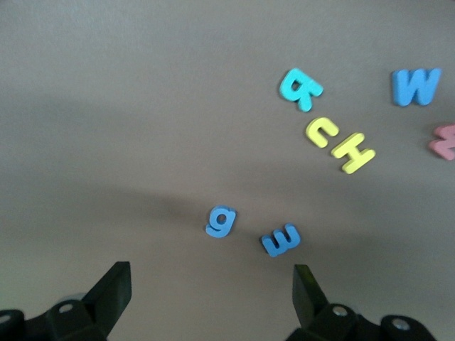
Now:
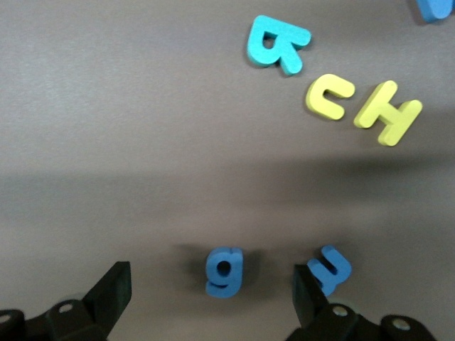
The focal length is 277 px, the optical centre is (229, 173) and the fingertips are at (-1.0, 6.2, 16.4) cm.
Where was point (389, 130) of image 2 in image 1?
[351, 163]
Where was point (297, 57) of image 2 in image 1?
[309, 102]
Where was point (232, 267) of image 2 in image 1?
[226, 219]
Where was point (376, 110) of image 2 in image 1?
[346, 149]
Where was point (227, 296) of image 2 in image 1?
[218, 237]
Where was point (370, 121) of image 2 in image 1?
[340, 155]
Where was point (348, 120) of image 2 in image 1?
[328, 150]
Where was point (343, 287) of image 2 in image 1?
[292, 251]
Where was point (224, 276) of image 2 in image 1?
[220, 224]
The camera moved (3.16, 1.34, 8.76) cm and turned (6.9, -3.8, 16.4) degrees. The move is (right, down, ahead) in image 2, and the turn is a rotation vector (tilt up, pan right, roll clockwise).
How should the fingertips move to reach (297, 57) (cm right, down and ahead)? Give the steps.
Match in image 1: (309, 102)
Lens distortion: small
Corrected for the turn = (309, 102) rotated by (-6.9, 3.8, -16.4) degrees = (308, 113)
Disparity in y = 113 − 57 = 56 px
Pixels from centre = 113 − 173 = -60 px
Depth = (focal length × move down − pixels from centre × move ahead) / disparity = (277 × 1.34 − (-60) × 8.76) / 56 = (371.18 − (-525.6)) / 56 = 896.78 / 56 = 16.0 cm
Right of the camera = (x − centre x) × depth / focal length = (297 − 229) × 16.0 / 277 = 3.9 cm
Down from the camera = (y − centre y) × depth / focal length = (57 − 173) × 16.0 / 277 = -6.7 cm
Offset = (right, down, depth) − fingertips = (3.9, -6.7, 16.0) − (-1.0, 6.2, 16.4) = (4.9, -12.9, -0.4) cm
Would the fingertips close on that exact spot? no
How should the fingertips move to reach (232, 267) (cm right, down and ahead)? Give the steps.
Match in image 1: (226, 219)
Lens distortion: small
Corrected for the turn = (226, 219) rotated by (-6.9, 3.8, -16.4) degrees = (263, 250)
Disparity in x = 263 − 232 = 31 px
Pixels from centre = 263 − 229 = 34 px
Depth = (focal length × move right − pixels from centre × move ahead) / disparity = (277 × 3.16 − 34 × 8.76) / 31 = (875.32 − 297.84) / 31 = 577.48 / 31 = 18.6 cm
Right of the camera = (x − centre x) × depth / focal length = (232 − 229) × 18.6 / 277 = 0.2 cm
Down from the camera = (y − centre y) × depth / focal length = (267 − 173) × 18.6 / 277 = 6.3 cm
Offset = (right, down, depth) − fingertips = (0.2, 6.3, 18.6) − (-1.0, 6.2, 16.4) = (1.2, 0.1, 2.2) cm
Would the fingertips close on that exact spot? no
